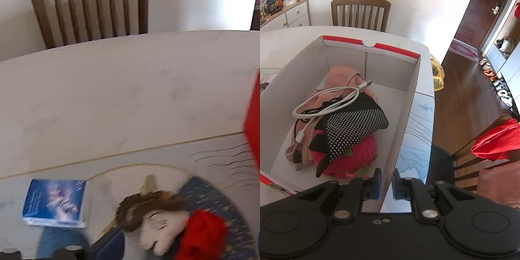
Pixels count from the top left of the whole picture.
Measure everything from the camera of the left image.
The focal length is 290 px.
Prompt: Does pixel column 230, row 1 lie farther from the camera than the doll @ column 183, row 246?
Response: Yes

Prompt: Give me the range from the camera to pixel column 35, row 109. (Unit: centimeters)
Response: 46.6 cm

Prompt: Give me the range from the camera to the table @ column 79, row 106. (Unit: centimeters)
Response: 45.6 cm

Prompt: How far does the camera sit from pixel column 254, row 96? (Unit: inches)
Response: 12.9 in

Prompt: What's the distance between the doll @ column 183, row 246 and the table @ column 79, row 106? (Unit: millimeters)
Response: 284 mm

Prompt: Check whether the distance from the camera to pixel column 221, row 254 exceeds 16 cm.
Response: Yes

